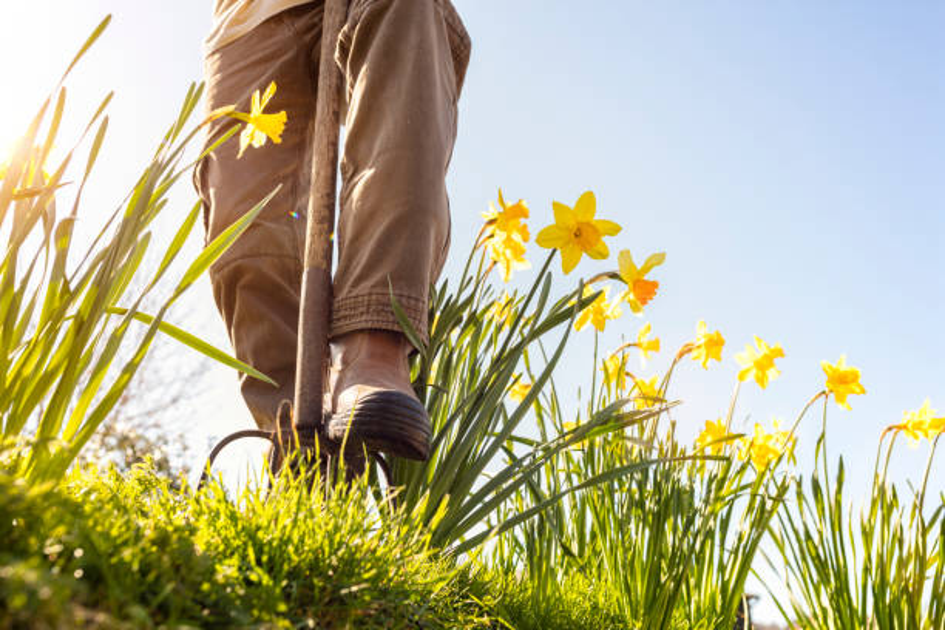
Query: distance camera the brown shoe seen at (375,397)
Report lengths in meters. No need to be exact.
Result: 1.11 m.
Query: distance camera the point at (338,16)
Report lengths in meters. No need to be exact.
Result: 1.39 m.
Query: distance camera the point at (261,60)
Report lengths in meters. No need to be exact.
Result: 1.54 m.
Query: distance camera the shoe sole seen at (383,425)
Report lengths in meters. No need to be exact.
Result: 1.10 m.
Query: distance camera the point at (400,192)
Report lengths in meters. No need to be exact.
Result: 1.26 m.
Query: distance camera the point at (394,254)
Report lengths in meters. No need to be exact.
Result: 1.25 m.
